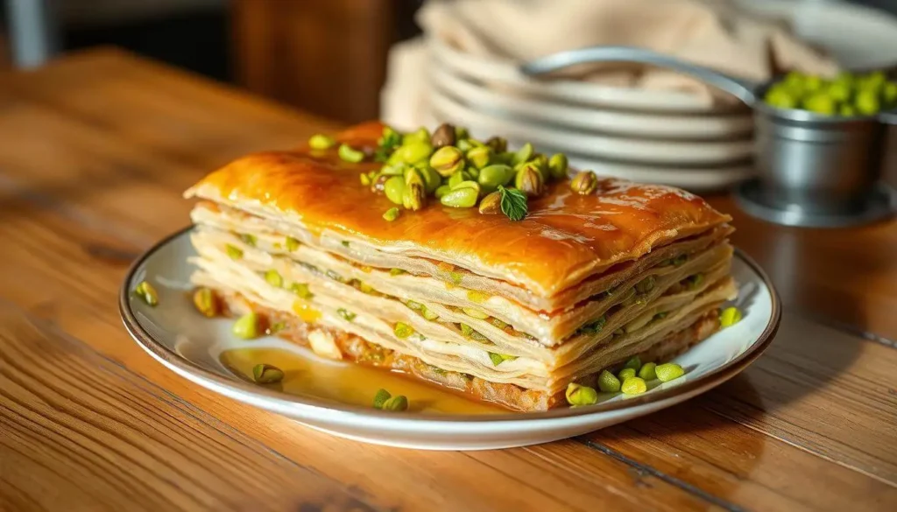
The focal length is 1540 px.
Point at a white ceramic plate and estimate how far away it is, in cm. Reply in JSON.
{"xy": [420, 430], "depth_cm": 51.1}
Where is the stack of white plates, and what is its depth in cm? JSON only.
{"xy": [593, 122], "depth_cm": 75.6}
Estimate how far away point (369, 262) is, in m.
0.58
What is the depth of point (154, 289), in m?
0.63
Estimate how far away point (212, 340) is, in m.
0.61
